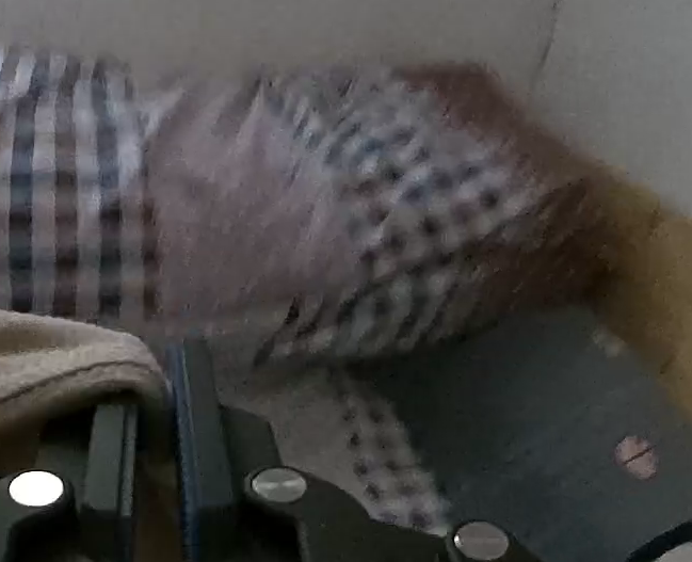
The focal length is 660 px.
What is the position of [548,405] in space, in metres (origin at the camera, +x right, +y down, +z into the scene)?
(0.258, 0.156, 0.784)

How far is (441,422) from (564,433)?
16.7 cm

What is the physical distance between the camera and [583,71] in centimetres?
117.1

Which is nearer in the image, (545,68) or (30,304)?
(30,304)

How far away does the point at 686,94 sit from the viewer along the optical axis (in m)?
0.939

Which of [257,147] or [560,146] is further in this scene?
[560,146]

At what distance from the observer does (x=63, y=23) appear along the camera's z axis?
3.091ft

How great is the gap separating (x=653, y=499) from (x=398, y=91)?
65.5cm

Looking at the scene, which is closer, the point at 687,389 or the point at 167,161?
the point at 167,161

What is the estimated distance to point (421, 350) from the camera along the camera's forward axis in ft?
2.988

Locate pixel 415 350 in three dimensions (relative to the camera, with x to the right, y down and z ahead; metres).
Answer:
(0.098, 0.096, 0.905)

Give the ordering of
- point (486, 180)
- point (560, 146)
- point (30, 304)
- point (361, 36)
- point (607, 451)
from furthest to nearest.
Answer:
1. point (361, 36)
2. point (560, 146)
3. point (486, 180)
4. point (607, 451)
5. point (30, 304)

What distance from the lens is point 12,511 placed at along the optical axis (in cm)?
7.1

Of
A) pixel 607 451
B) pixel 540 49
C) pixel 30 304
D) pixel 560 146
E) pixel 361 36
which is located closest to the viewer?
pixel 30 304

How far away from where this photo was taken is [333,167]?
788mm

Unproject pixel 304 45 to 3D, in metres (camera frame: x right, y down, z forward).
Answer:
(-0.062, -0.408, 1.096)

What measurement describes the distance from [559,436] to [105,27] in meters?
0.913

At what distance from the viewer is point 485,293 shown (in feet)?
2.824

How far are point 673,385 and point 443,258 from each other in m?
0.405

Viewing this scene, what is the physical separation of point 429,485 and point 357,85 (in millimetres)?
569

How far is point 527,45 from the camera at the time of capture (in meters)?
1.250

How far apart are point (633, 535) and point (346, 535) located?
64.6cm

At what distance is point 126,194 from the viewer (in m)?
0.668
